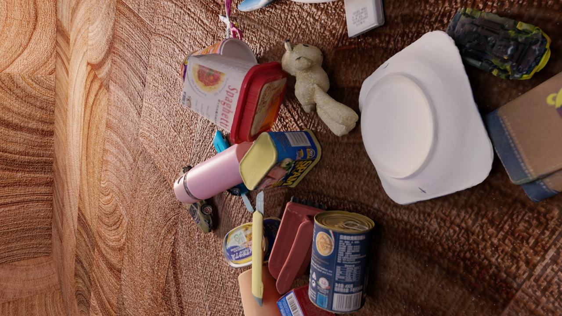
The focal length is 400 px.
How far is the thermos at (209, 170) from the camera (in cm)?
74.3
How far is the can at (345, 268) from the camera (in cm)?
51.7
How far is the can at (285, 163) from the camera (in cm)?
59.9
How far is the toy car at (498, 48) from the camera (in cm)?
37.2
